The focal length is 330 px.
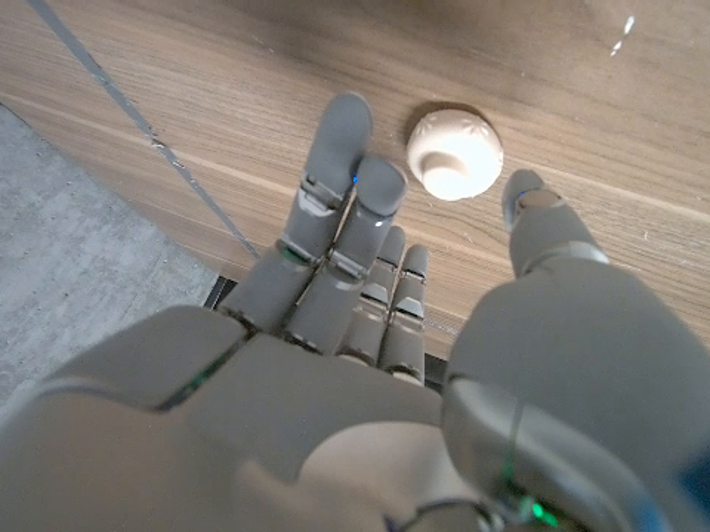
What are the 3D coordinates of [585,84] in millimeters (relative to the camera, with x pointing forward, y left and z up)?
(127, -92, 67)

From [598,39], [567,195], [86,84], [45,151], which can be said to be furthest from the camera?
[45,151]

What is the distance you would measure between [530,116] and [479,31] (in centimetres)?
4.3

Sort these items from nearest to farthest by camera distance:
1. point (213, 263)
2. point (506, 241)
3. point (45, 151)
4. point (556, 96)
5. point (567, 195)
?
point (556, 96) → point (567, 195) → point (506, 241) → point (45, 151) → point (213, 263)

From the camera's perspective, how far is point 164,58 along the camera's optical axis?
0.22 metres

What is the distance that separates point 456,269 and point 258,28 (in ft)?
0.75

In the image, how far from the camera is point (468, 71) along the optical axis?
0.468 feet

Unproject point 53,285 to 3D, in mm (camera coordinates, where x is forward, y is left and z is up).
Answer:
(515, 430, -28)

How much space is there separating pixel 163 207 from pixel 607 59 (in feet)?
1.75

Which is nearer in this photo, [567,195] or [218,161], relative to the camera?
[567,195]

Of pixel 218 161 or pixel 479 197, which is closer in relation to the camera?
pixel 479 197

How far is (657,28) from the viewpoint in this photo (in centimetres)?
10.3

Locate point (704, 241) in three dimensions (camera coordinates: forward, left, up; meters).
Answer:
(0.165, -0.191, 0.012)

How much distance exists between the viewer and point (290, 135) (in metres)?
0.23

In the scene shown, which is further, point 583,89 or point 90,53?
point 90,53

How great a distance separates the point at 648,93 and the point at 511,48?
0.06 meters

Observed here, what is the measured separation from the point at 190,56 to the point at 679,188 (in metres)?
0.27

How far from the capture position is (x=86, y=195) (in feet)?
1.70

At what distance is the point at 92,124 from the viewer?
349 mm

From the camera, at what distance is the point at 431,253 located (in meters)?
0.30

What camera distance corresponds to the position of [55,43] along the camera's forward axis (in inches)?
9.86

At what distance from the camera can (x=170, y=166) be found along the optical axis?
36.2 centimetres

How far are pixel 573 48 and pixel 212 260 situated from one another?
69.3 centimetres
